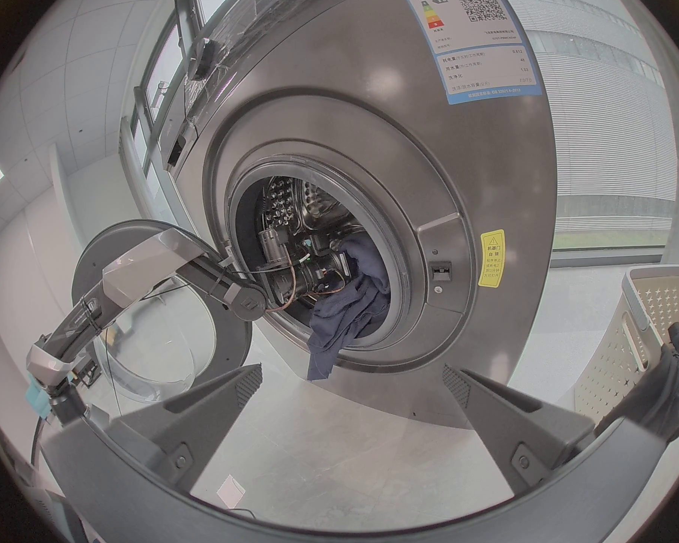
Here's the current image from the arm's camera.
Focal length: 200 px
which nearer the navy garment seen at (348, 311) vs the spot at (226, 126)	the spot at (226, 126)
Euclidean the washing machine seen at (408, 131)–the navy garment seen at (348, 311)	261 millimetres
distance camera to the washing machine seen at (408, 131)	117 millimetres
depth to the spot at (358, 359)	356 millimetres
the spot at (231, 244) or the spot at (398, 360) in front	the spot at (398, 360)
the spot at (456, 233) depth value	143 millimetres
Euclidean distance the spot at (398, 360) to the spot at (358, 359)	90 millimetres
